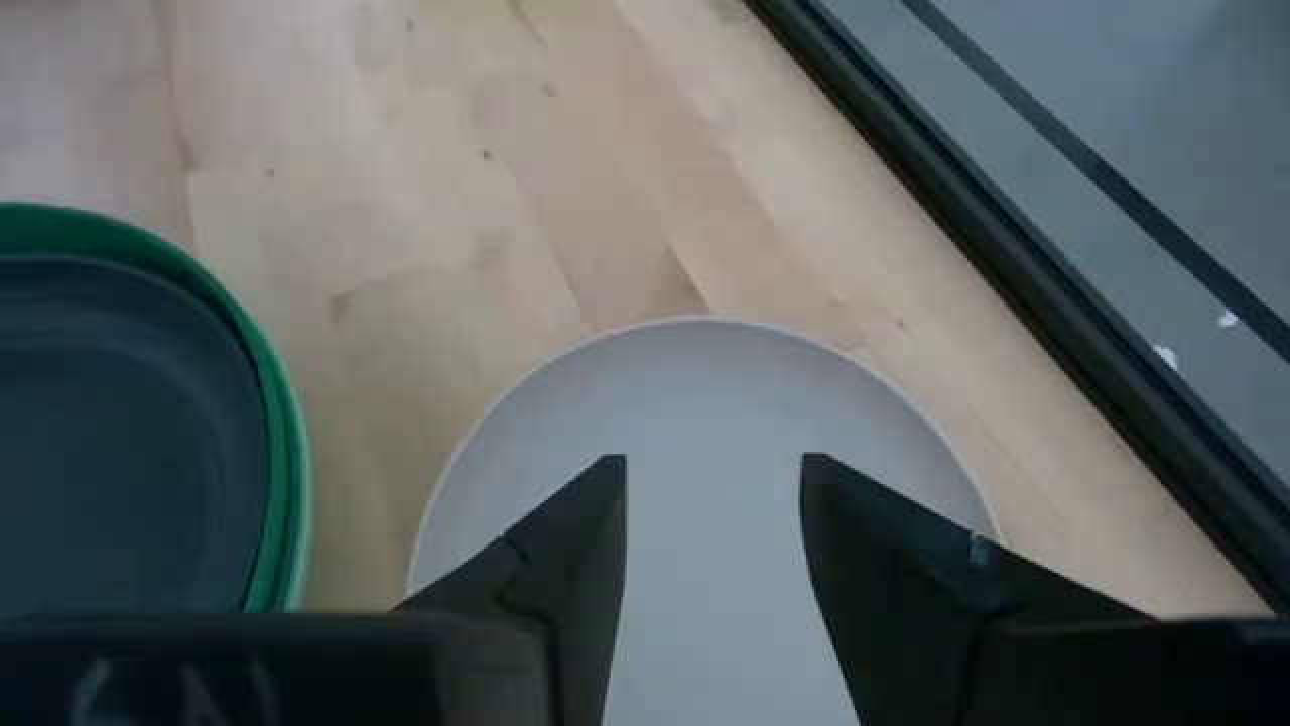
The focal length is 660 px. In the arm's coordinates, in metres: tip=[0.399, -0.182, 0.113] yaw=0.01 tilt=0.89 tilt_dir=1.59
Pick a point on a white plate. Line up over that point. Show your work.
White plate: at (706, 444)
Where the gripper would land: (689, 610)
Gap right in the picture: about 0.008 m
Gap up in the picture: about 0.058 m
Picture right, in the arm's axes = (cos(yaw), sin(yaw)) = (cos(0.01), sin(0.01)) = (1.000, 0.010)
Picture up, in the arm's axes = (-sin(yaw), cos(yaw)) = (-0.010, 1.000)
Move = gap right * picture right + gap up * picture up = 0.008 * (1.000, 0.010) + 0.058 * (-0.010, 1.000) = (0.007, 0.058) m
New position = tip + move = (0.399, -0.182) + (0.007, 0.058) = (0.406, -0.124) m
Length of the move = sqrt(0.007^2 + 0.058^2) = 0.058 m
Lined up before the move (within 0.02 m)? 0.058 >= 0.02, so no
